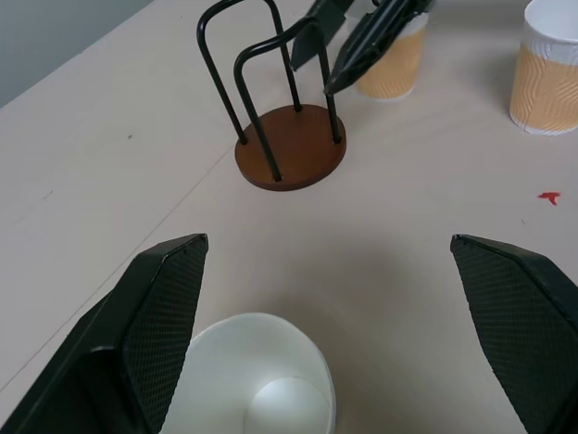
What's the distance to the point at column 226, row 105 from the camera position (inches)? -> 12.6 in
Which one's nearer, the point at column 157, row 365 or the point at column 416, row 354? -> the point at column 157, row 365
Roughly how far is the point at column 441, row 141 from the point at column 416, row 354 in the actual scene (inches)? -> 7.1 in
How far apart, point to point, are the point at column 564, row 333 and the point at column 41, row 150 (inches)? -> 20.6 in
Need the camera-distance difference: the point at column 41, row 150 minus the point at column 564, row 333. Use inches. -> 14.9 in
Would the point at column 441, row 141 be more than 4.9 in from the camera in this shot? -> yep
